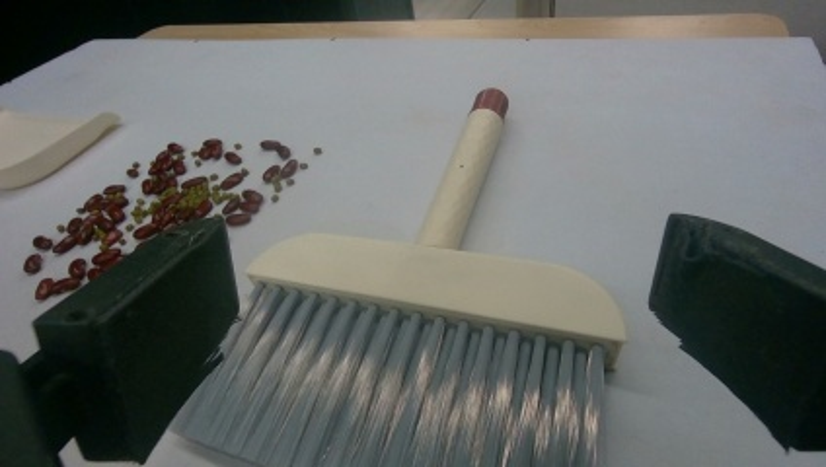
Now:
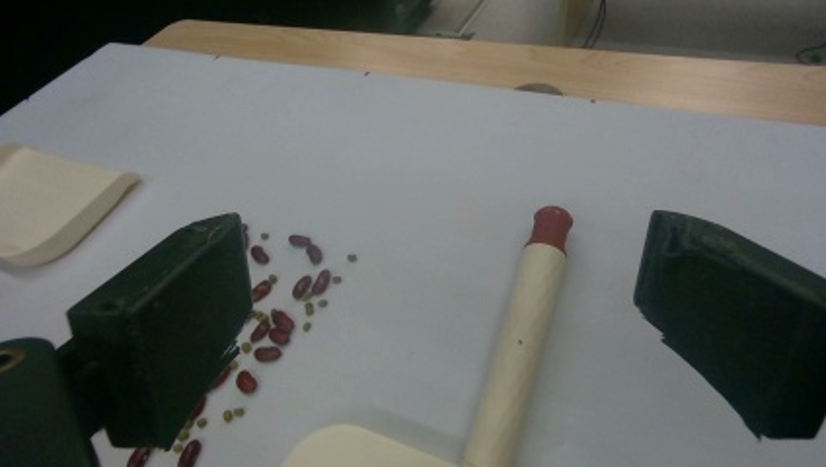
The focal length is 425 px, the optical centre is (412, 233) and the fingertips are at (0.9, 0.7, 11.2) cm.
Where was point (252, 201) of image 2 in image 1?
[225, 125]
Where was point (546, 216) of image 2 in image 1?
[485, 94]
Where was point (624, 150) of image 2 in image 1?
[554, 64]
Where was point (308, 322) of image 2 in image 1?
[277, 195]
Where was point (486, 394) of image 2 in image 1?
[433, 206]
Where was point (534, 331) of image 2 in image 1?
[475, 160]
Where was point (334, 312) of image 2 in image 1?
[300, 186]
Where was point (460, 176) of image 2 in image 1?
[414, 92]
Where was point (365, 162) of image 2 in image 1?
[330, 91]
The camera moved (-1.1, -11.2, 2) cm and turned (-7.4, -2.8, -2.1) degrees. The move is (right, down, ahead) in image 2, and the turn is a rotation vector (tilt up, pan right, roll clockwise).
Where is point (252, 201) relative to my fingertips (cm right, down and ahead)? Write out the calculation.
In image 1: (225, 125)
Lens distortion: small
Corrected for the turn = (225, 125) rotated by (7.4, 2.8, 2.1) degrees = (247, 60)
Disparity in y = 60 - 201 = -141 px
Pixels from centre = 60 - 233 = -173 px
Depth = (focal length × move down - pixels from centre × move ahead) / disparity = (425 × (-11.2) - (-173) × 2) / (-141) = (-4760 - (-346)) / (-141) = -4414 / (-141) = 31.3 cm
Right of the camera = (x - centre x) × depth / focal length = (252 - 412) × 31.3 / 425 = -11.8 cm
Down from the camera = (y - centre y) × depth / focal length = (201 - 233) × 31.3 / 425 = -2.4 cm
Offset = (right, down, depth) - fingertips = (-11.8, -2.4, 31.3) - (0.9, 0.7, 11.2) = (-12.7, -3.1, 20.1) cm
Between the fingers? no
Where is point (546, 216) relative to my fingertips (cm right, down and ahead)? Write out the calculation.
In image 1: (485, 94)
Lens distortion: small
Corrected for the turn = (485, 94) rotated by (7.4, 2.8, 2.1) degrees = (518, 32)
Disparity in y = 32 - 216 = -184 px
Pixels from centre = 32 - 233 = -201 px
Depth = (focal length × move down - pixels from centre × move ahead) / disparity = (425 × (-11.2) - (-201) × 2) / (-184) = (-4760 - (-402)) / (-184) = -4358 / (-184) = 23.7 cm
Right of the camera = (x - centre x) × depth / focal length = (546 - 412) × 23.7 / 425 = 7.5 cm
Down from the camera = (y - centre y) × depth / focal length = (216 - 233) × 23.7 / 425 = -0.9 cm
Offset = (right, down, depth) - fingertips = (7.5, -0.9, 23.7) - (0.9, 0.7, 11.2) = (6.6, -1.6, 12.5) cm
Between the fingers? no
